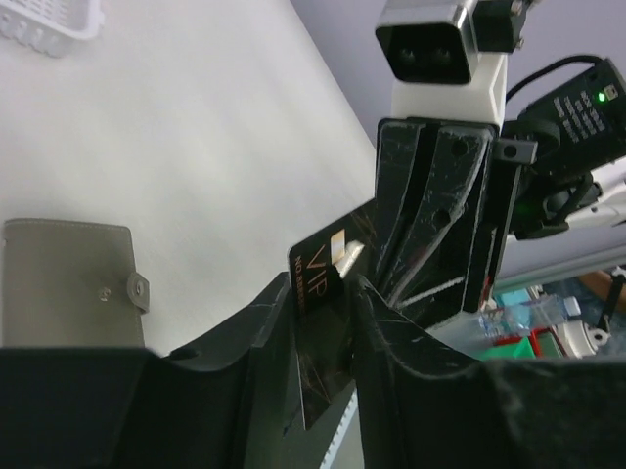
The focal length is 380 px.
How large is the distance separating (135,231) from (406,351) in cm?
28.6

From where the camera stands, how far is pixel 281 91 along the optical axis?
54.5 centimetres

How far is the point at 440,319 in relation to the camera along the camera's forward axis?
201mm

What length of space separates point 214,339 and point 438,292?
15.3cm

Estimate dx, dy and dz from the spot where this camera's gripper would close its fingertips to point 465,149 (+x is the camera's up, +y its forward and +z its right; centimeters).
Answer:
(5.8, 2.3, 6.6)

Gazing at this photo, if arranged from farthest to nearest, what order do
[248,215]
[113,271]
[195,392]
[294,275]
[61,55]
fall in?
1. [248,215]
2. [61,55]
3. [113,271]
4. [294,275]
5. [195,392]

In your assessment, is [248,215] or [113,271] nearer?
[113,271]

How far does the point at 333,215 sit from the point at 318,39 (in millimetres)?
396

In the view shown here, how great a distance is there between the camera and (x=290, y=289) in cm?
12.7

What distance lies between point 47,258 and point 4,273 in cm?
2.4

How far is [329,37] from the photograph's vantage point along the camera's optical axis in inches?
28.28

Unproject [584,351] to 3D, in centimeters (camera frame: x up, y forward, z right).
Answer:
(-32.7, 106.3, 75.0)

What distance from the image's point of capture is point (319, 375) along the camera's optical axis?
15.1 centimetres

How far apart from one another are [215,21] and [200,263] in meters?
0.333

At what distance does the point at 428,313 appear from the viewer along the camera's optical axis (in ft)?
0.666

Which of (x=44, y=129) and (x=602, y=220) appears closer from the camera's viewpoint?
(x=44, y=129)

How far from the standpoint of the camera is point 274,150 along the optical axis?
486 millimetres

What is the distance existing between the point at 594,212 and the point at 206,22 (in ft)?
1.673

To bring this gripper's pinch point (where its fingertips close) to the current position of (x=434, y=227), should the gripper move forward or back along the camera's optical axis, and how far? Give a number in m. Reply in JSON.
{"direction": "forward", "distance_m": 0.028}

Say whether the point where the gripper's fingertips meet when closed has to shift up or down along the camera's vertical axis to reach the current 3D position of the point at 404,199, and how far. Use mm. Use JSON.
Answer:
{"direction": "up", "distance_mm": 36}

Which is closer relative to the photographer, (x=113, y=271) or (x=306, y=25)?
(x=113, y=271)

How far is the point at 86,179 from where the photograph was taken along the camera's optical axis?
11.54 inches

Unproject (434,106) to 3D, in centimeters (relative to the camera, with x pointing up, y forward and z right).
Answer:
(6.6, 19.5, 6.0)

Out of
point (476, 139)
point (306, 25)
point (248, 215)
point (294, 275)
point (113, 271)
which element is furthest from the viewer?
point (306, 25)

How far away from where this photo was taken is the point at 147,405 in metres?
0.035

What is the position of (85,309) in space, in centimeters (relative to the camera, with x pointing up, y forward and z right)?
(-5.0, 25.3, -15.6)

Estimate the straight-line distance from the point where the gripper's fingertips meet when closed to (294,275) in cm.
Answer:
2.4
